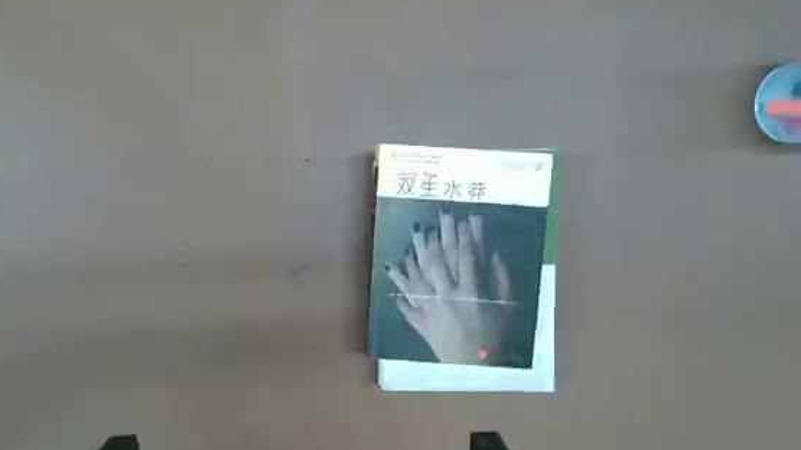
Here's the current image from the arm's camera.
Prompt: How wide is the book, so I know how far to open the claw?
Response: 183mm.

